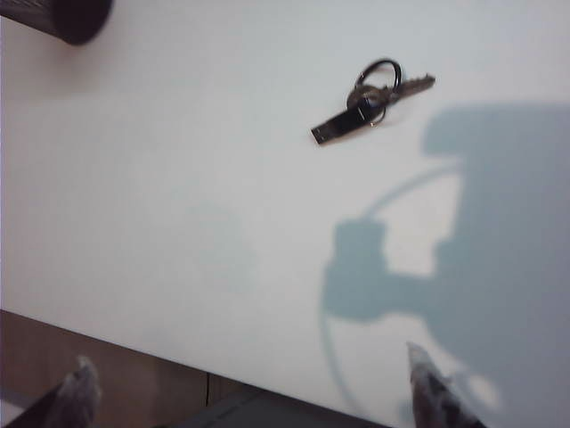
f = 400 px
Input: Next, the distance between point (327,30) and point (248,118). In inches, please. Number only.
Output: 3.2
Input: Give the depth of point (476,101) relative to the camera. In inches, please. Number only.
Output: 9.2
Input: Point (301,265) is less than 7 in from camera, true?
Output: No
